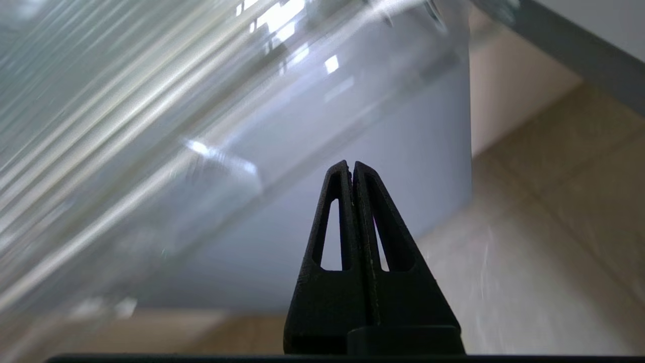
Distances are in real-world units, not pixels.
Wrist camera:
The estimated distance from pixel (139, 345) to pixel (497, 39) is 106.9 cm.
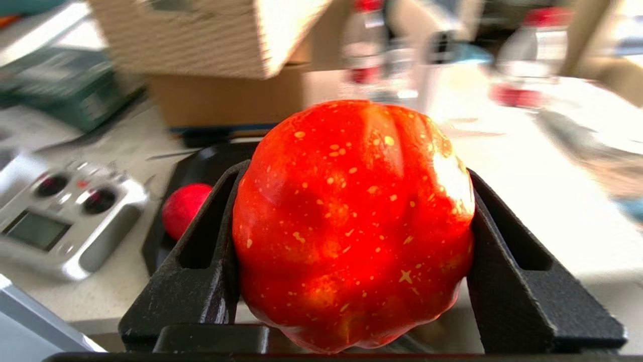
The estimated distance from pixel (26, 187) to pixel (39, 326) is 31.8 cm.
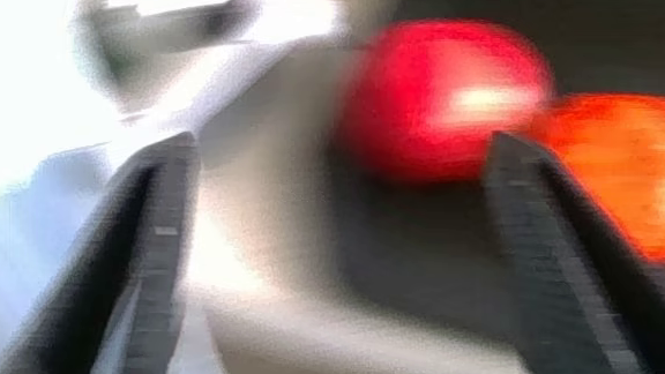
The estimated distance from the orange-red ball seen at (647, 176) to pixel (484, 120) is 8.3 cm.
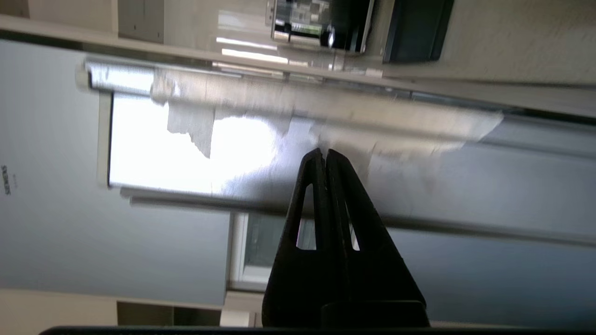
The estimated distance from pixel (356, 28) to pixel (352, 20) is 2.4 cm.
